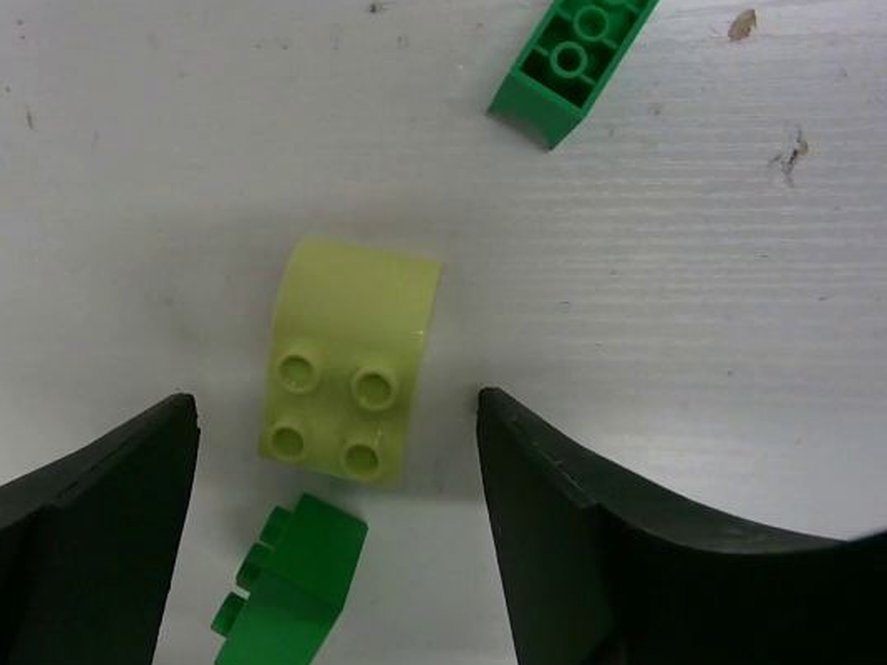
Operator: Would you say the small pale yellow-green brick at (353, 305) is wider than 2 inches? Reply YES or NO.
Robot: NO
